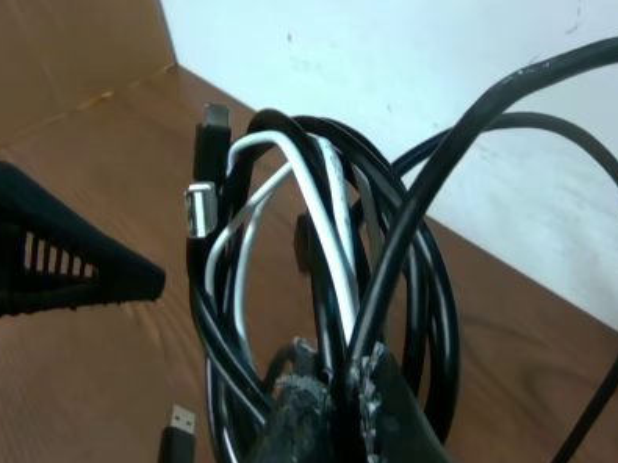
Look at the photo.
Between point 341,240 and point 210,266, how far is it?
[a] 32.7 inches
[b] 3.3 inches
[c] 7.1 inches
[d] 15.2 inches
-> b
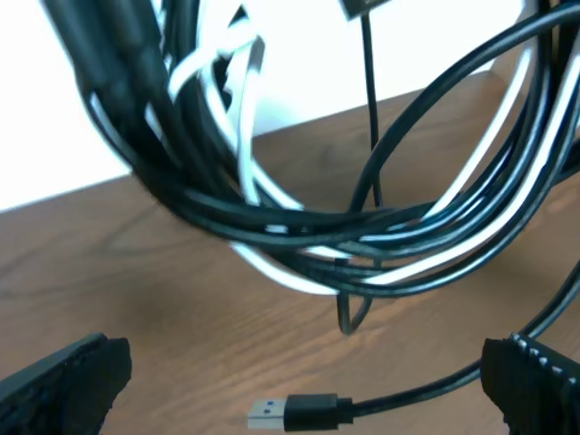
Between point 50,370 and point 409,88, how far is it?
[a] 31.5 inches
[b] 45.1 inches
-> a
